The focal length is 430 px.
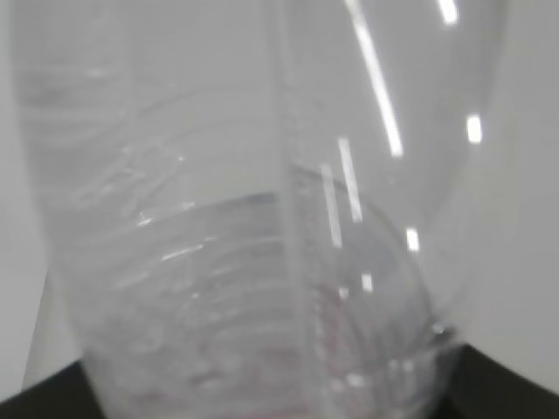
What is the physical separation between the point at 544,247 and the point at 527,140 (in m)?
0.087

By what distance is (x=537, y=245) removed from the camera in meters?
0.335

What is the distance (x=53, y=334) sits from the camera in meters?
0.420

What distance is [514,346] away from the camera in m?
0.325

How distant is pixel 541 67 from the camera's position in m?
0.366

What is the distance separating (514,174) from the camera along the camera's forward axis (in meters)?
0.351

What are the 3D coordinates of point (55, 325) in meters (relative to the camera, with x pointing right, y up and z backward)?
(-0.222, -0.129, -0.424)

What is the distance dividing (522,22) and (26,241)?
0.521 m

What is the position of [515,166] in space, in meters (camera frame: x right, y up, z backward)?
(0.191, 0.022, -0.352)

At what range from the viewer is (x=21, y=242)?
44.0cm

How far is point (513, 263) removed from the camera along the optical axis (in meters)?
0.337

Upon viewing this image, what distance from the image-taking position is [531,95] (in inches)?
14.27

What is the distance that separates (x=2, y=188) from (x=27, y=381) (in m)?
0.186

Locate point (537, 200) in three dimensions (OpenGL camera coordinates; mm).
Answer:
(203, -5, -342)

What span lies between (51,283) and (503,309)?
0.423 m

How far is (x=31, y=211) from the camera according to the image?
46.3 cm
